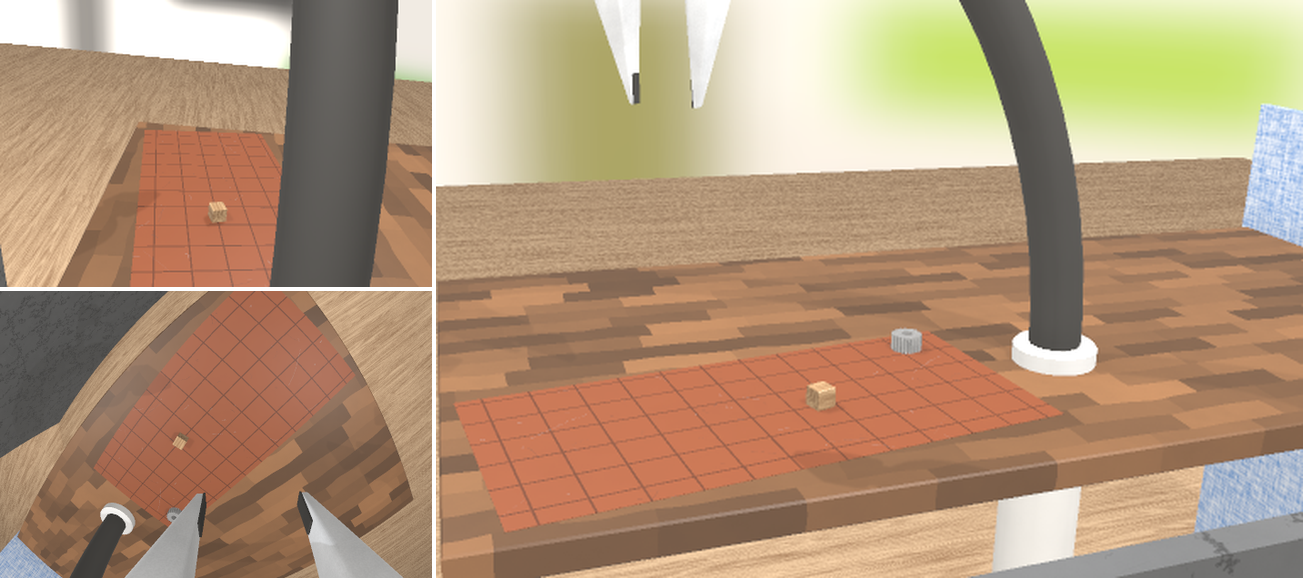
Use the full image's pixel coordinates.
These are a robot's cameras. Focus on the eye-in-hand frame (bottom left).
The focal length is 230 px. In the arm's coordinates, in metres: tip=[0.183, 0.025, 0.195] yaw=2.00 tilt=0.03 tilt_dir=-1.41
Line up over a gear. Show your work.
Gear: at (173, 513)
Going straight down, the gripper lands at: (244, 394)
Gap right in the picture ~ -0.148 m
Gap up in the picture ~ -0.249 m
Picture right, in the arm's axes = (cos(yaw), sin(yaw)) = (cos(2.00), sin(2.00)) = (-0.416, 0.909)
Picture up, in the arm's axes = (-sin(yaw), cos(yaw)) = (-0.909, -0.416)
Move = gap right * picture right + gap up * picture up = -0.148 * (-0.416, 0.909) + (-0.249) * (-0.909, -0.416) = (0.288, -0.031) m
Goal = tip + move = (0.183, 0.025) + (0.288, -0.031) = (0.471, -0.006) m
Distance to move = sqrt(0.288**2 + (-0.031)**2) = 0.290 m
Lined up already (within 0.02 m)? 0.290 >= 0.02, so no
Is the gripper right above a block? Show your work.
Block: at (180, 441)
Going straight down, the gripper lands at: (244, 394)
Gap right in the picture ~ -0.111 m
Gap up in the picture ~ -0.078 m
Picture right, in the arm's axes = (cos(yaw), sin(yaw)) = (cos(2.00), sin(2.00)) = (-0.416, 0.909)
Picture up, in the arm's axes = (-sin(yaw), cos(yaw)) = (-0.909, -0.416)
Move = gap right * picture right + gap up * picture up = -0.111 * (-0.416, 0.909) + (-0.078) * (-0.909, -0.416) = (0.117, -0.068) m
Goal = tip + move = (0.183, 0.025) + (0.117, -0.068) = (0.300, -0.043) m
Distance to move = sqrt(0.117**2 + (-0.068)**2) = 0.135 m
Lined up (within 0.02 m)? 0.135 >= 0.02, so no
